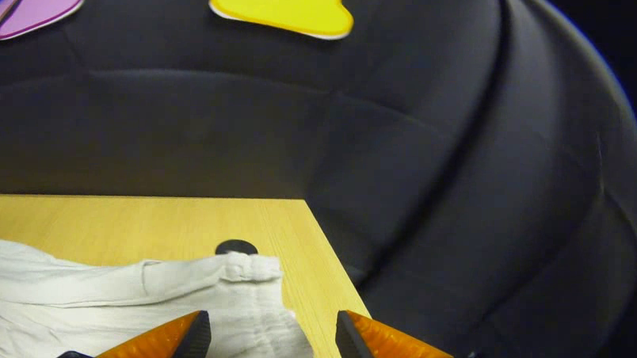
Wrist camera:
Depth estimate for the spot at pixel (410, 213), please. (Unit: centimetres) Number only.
58.2
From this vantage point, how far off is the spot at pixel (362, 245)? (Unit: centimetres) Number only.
65.2
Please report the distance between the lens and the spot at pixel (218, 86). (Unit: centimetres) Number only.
32.2
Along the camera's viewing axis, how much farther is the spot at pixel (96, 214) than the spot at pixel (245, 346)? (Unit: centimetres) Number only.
10.6
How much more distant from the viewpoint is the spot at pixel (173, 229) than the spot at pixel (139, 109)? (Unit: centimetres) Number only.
8.0
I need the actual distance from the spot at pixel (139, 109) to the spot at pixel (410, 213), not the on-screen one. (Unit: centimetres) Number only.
59.7
